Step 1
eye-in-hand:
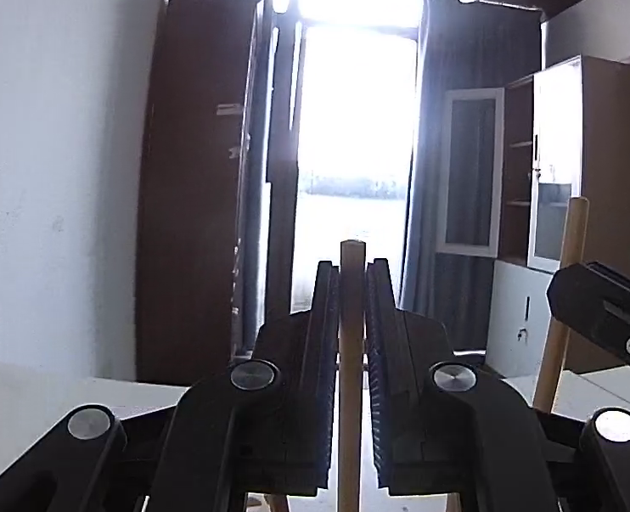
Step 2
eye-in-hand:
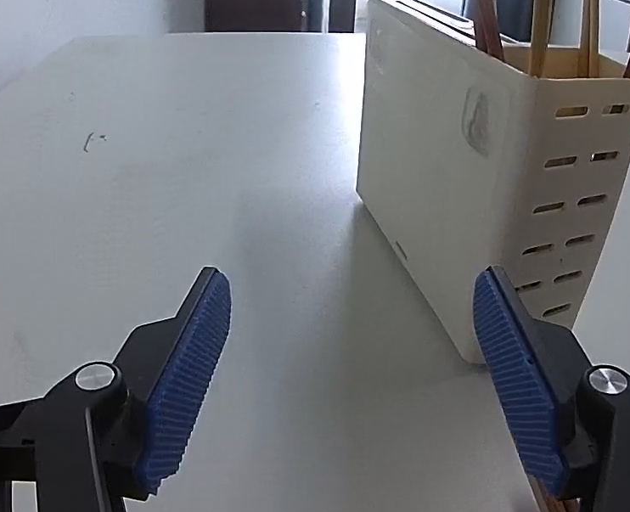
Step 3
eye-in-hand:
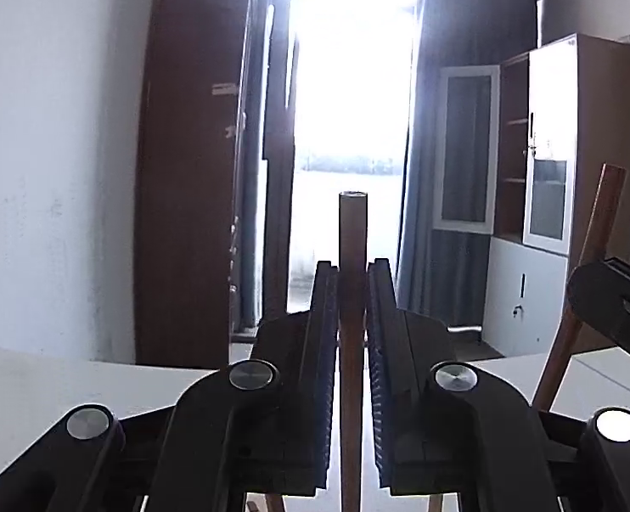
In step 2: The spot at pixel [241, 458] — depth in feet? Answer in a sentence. It's roughly 0.8 ft from the lens.
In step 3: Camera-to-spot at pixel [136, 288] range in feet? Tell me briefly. About 7.1 ft from the camera.
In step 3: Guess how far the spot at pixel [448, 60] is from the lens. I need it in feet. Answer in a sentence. The depth is 9.2 ft.
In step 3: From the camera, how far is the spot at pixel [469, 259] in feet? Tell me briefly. Depth: 9.7 ft.
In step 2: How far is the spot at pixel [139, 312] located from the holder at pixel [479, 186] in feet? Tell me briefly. About 0.7 ft, straight-line.
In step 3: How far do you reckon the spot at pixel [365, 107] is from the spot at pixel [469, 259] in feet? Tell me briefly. Close to 3.6 ft.
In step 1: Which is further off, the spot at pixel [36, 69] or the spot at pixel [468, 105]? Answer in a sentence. The spot at pixel [468, 105] is further away.
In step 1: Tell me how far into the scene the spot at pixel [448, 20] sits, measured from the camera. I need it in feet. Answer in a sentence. Its depth is about 9.2 ft.
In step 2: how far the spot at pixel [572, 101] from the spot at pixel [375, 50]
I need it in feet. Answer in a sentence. It comes to 0.6 ft.
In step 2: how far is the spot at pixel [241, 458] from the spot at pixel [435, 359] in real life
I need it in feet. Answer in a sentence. I get 0.4 ft.
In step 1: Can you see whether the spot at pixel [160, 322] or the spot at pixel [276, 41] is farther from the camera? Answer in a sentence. My answer is the spot at pixel [276, 41].
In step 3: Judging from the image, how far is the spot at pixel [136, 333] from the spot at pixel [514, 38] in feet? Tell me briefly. Close to 8.7 ft.
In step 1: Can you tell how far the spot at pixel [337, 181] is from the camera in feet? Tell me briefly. Close to 10.2 ft.
